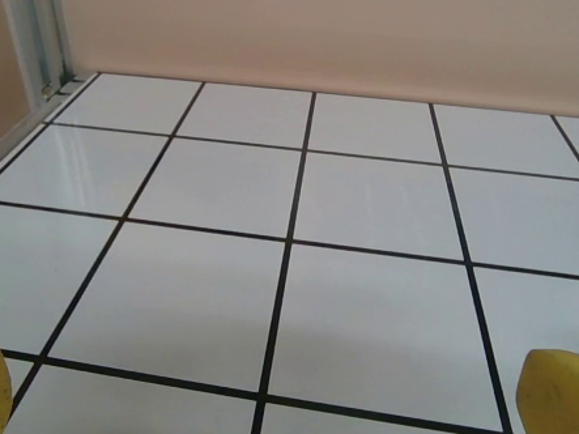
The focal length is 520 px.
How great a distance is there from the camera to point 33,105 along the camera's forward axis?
469 millimetres

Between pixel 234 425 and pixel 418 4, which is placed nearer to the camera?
pixel 234 425

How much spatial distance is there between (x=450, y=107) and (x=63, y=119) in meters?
0.318

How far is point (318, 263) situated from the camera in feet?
0.940

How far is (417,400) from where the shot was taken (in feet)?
0.739

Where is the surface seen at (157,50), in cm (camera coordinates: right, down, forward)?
(-12.8, -16.1, 48.5)

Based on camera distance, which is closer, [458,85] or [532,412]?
[532,412]

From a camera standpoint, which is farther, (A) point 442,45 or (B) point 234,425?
(A) point 442,45

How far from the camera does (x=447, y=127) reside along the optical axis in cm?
41.6

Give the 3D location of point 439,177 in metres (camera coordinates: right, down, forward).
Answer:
(0.102, -0.028, 0.359)

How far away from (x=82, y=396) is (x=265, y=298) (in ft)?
0.313

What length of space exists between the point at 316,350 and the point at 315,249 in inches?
2.71

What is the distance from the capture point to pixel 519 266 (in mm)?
295

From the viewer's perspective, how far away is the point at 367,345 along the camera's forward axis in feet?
0.806

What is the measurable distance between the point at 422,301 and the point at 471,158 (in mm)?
155

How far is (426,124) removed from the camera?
0.418 m

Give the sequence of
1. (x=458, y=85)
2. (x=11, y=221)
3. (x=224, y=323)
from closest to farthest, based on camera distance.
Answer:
(x=224, y=323)
(x=11, y=221)
(x=458, y=85)

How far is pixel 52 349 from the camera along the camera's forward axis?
0.231 metres

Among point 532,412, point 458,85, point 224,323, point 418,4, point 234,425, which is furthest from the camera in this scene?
point 458,85

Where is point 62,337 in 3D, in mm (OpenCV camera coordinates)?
(-105, 56, 236)

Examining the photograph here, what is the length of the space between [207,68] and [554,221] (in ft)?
1.071

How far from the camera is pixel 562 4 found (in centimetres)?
42.7

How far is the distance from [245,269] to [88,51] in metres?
0.336
